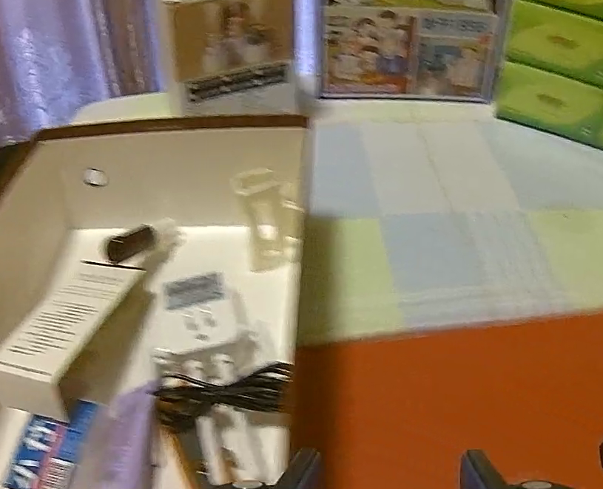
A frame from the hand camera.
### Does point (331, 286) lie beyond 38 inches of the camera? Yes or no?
No.

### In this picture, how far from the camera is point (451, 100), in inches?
Approximately 26.9 inches.

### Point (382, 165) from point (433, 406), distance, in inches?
Approximately 11.6 inches.

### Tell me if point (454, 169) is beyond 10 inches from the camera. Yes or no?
Yes.

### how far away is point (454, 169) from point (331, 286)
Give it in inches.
Approximately 8.6 inches.

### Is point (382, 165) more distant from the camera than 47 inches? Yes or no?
No.

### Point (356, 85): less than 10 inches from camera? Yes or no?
No.

